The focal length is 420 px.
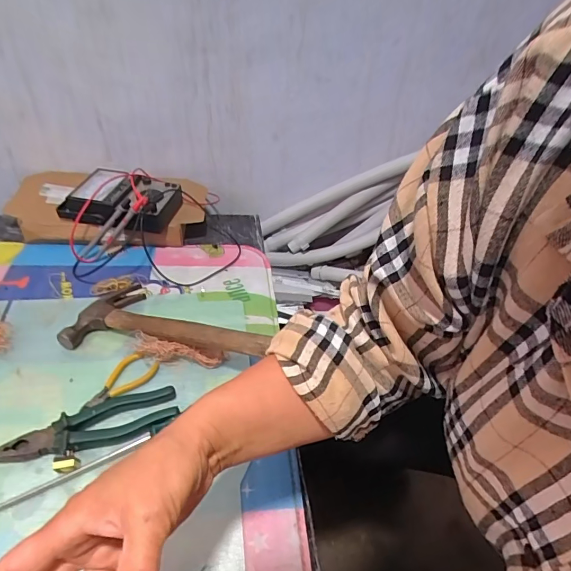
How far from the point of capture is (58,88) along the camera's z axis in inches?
27.14

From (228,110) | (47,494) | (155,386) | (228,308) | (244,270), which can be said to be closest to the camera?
(47,494)

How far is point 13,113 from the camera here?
713 millimetres

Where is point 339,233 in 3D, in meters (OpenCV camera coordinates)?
(0.125, -0.119, 0.971)

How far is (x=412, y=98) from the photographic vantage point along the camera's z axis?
0.904 m

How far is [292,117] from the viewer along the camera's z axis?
2.781 ft

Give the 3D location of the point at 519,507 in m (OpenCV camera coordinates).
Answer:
(0.145, 0.137, 0.261)

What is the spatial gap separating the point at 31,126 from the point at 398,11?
2.235 ft

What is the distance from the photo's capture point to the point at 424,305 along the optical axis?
11.75 inches

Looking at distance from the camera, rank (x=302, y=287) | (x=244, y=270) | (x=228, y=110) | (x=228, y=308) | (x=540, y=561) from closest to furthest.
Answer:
(x=540, y=561)
(x=228, y=308)
(x=244, y=270)
(x=228, y=110)
(x=302, y=287)

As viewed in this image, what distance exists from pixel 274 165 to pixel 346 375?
2.226ft

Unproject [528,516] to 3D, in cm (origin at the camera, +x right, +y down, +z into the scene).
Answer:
(14.7, 13.9, 25.5)

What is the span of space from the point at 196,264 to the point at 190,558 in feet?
1.449

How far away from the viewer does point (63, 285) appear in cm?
65.0

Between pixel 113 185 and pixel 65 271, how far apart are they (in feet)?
0.525

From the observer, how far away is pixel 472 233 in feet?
0.803

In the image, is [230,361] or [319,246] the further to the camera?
[319,246]

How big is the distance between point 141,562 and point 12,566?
0.074 metres

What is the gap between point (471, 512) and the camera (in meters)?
0.318

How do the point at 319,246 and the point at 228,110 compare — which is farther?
the point at 319,246

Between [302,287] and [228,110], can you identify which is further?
[302,287]

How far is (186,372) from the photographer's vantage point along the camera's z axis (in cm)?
56.1

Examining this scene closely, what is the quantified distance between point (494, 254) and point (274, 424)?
194mm
